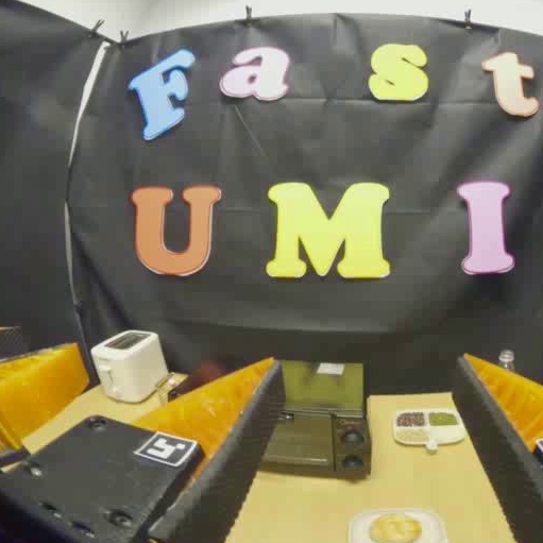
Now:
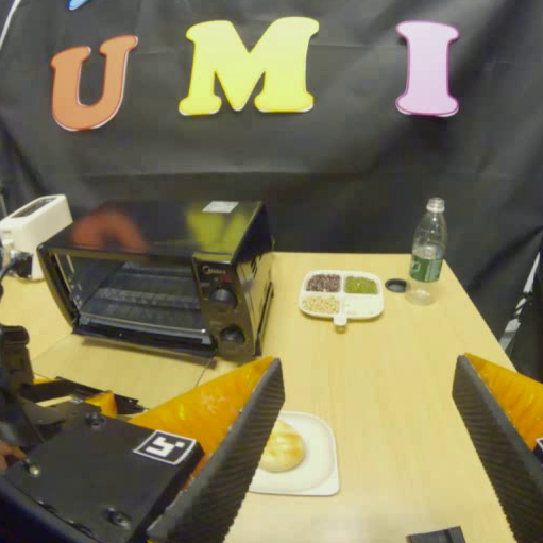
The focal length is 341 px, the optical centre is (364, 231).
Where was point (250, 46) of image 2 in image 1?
[329, 212]
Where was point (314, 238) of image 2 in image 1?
[395, 384]
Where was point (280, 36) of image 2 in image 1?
[355, 204]
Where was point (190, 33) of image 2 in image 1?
[272, 193]
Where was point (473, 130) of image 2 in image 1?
[526, 276]
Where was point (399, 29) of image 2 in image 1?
[459, 191]
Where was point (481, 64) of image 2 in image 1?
[530, 215]
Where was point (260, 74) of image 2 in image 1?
[341, 242]
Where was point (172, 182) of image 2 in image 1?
[262, 335]
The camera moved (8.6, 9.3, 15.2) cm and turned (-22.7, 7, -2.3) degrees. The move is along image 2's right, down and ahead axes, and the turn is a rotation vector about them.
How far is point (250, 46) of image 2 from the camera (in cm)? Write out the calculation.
Match in image 1: (329, 212)
Lens distortion: too large to triangulate
Depth by eye: about 70.7 cm
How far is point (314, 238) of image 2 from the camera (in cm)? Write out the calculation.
Match in image 1: (395, 384)
Lens distortion: too large to triangulate
Depth by eye: about 87.9 cm
